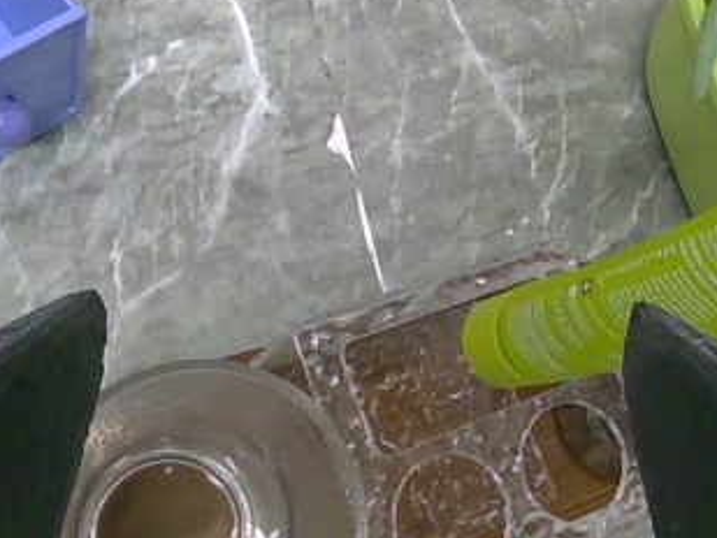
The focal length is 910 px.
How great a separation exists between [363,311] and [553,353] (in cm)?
6.1

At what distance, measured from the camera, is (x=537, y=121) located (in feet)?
1.470

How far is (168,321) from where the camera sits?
14.64 inches

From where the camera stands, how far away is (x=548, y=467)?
28.6 cm

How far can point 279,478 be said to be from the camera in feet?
0.868

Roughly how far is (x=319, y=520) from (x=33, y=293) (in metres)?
0.170

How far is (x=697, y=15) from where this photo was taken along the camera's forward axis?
1.287 ft

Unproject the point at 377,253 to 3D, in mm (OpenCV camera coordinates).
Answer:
(9, -7, 405)

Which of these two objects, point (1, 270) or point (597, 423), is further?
point (1, 270)

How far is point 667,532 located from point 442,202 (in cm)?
30.4

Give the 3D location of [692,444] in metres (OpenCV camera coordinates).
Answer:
(0.042, 0.022, 0.113)

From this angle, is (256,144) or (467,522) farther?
(256,144)

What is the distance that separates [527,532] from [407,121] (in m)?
0.212

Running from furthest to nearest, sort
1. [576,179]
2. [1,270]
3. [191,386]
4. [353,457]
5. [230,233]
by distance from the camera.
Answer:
[576,179] → [230,233] → [1,270] → [353,457] → [191,386]

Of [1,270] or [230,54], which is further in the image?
[230,54]

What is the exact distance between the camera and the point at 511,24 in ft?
1.510

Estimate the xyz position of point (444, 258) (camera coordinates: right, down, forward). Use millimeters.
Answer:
(39, -5, 413)

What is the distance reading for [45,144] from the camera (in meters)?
0.377

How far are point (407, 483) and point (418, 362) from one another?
0.036 metres

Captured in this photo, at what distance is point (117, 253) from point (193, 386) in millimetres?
147

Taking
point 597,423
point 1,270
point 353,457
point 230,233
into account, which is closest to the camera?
point 353,457

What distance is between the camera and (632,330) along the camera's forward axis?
0.470ft

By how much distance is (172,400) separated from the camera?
0.247 metres
